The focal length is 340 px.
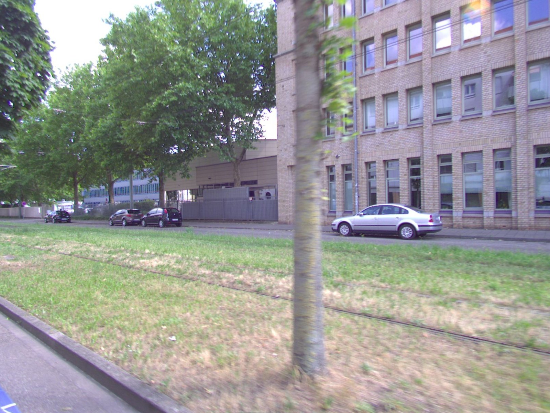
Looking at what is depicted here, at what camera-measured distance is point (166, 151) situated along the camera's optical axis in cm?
2596

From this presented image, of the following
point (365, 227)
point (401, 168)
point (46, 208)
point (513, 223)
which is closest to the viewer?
point (365, 227)

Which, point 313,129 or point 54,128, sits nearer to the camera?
point 313,129

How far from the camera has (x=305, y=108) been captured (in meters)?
2.32

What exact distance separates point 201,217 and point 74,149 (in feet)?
58.2

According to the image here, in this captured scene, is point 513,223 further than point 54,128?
No

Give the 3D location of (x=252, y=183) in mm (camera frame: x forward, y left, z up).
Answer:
(29317, 1919, 1878)

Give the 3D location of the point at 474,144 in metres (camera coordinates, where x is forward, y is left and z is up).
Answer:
(16.65, -9.27, 2.81)

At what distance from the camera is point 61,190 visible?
49865 millimetres

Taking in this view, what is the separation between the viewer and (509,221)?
16.0 meters

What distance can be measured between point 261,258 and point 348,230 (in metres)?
7.66

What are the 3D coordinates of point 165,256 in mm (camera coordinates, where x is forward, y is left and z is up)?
(9964, 3256, -1449)

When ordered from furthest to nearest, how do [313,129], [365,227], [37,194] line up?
1. [37,194]
2. [365,227]
3. [313,129]

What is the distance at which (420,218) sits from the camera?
13.8m

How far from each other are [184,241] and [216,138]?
13.3 m

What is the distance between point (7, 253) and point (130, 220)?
16726mm

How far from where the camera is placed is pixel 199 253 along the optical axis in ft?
33.5

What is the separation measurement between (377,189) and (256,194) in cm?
1105

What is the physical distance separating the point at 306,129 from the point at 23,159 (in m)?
53.1

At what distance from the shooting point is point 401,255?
9365mm

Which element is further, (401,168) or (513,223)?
(401,168)

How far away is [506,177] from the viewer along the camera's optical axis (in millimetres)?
16316

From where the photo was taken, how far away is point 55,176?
46.1 meters
